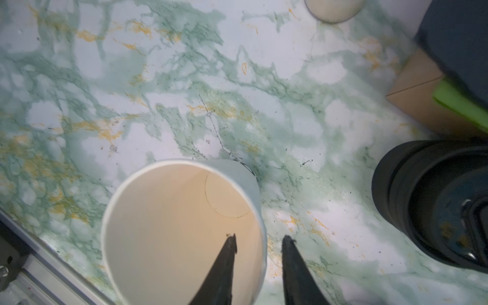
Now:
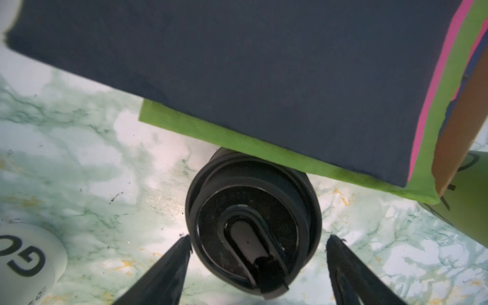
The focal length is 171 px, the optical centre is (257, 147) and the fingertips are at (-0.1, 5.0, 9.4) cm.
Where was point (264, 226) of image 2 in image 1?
out of view
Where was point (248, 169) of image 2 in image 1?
out of view
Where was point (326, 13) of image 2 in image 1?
out of view
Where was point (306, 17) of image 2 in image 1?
out of view
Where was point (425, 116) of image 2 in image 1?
out of view
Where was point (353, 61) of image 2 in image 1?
out of view
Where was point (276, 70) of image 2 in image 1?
out of view
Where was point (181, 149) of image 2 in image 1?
[367, 138]
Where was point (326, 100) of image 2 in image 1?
out of view
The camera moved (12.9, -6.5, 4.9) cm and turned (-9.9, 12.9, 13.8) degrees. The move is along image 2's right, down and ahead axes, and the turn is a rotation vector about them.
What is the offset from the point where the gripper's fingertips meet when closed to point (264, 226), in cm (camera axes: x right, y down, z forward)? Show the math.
Match in image 1: out of view, so can't triangulate
Estimated depth ≈ 9.2 cm
Right of the camera ≈ 0.4 cm
Down from the camera ≈ 4.0 cm
From the fingertips = (right, down, depth) − fingertips = (0.4, 4.0, 9.2) − (-0.1, 5.0, 9.4) = (0.5, -1.0, -0.2) cm
Is that point where the fingertips would close? maybe
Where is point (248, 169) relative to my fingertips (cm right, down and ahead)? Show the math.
Match in image 1: out of view, so can't triangulate
Estimated depth ≈ 9.1 cm
Right of the camera = (x − centre x) × depth / focal length = (248 − 257) × 9.1 / 171 = -0.5 cm
Down from the camera = (y − centre y) × depth / focal length = (169 − 147) × 9.1 / 171 = 1.2 cm
From the fingertips = (right, down, depth) − fingertips = (-0.5, 1.2, 9.1) − (-0.1, 5.0, 9.4) = (-0.4, -3.8, -0.3) cm
Is that point where the fingertips would close? no
